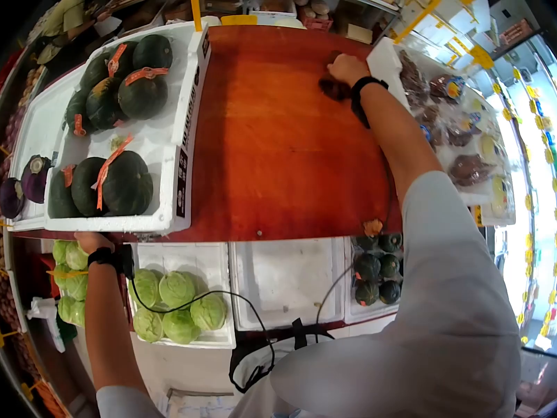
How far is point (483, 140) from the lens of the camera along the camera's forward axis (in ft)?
1.634

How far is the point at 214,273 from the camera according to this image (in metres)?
0.779

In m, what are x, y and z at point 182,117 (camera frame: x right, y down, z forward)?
(-0.163, -0.154, 0.310)

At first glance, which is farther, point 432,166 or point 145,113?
point 145,113

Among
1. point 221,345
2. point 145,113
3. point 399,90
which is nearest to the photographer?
point 145,113

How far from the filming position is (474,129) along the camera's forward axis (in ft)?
1.241

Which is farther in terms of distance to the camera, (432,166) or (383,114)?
(383,114)

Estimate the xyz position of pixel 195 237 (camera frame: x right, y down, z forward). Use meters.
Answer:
(-0.158, 0.052, 0.385)

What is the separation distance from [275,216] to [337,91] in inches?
12.53

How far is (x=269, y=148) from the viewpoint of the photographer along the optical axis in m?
0.421

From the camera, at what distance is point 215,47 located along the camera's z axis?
426 millimetres

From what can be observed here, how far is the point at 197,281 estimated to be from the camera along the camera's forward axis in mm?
764

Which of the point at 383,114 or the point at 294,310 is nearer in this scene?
the point at 383,114

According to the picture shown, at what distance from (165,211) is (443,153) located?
690 millimetres

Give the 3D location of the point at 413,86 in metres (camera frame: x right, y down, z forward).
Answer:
(0.328, -0.310, 0.389)

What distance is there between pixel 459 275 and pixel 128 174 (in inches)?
17.37

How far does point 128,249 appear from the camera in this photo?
1.117ft

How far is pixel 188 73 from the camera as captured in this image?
1.049ft

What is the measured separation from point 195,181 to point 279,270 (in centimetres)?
51.7

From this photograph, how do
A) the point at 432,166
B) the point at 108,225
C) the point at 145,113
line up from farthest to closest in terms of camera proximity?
the point at 145,113, the point at 108,225, the point at 432,166

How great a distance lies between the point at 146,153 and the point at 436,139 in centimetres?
58.7

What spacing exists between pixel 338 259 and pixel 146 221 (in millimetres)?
720

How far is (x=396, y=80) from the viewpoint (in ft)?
1.266
